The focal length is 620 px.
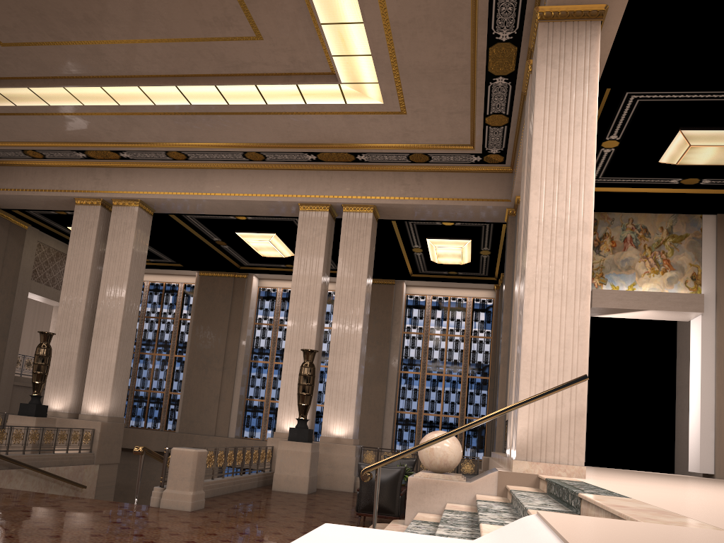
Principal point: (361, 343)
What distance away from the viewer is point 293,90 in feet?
37.4

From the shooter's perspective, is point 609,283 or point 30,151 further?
point 30,151

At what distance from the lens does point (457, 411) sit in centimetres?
2036

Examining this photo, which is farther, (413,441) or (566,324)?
(413,441)

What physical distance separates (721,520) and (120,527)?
5.77 m

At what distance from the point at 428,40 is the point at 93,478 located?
37.1 feet

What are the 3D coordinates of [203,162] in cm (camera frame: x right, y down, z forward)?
(-376, -428, 1477)

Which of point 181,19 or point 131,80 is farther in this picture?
point 131,80

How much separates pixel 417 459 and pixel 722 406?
241 inches

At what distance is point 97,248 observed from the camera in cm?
1532

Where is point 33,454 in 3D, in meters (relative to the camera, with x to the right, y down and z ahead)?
(-6.41, 2.17, 12.16)

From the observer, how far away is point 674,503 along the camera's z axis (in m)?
3.90

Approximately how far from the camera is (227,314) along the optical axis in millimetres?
21543

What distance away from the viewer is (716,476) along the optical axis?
12.1 metres

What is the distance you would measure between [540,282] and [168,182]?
35.8ft

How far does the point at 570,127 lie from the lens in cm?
706

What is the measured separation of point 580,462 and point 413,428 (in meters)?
14.1

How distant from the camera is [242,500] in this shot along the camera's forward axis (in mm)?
9993

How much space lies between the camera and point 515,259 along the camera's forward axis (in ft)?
41.9

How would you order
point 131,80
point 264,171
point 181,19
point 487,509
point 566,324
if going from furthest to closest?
point 264,171, point 131,80, point 181,19, point 566,324, point 487,509

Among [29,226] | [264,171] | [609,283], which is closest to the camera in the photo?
[609,283]

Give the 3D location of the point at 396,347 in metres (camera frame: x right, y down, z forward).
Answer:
(1.13, 0.15, 20.45)

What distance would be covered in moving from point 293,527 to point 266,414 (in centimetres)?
1385
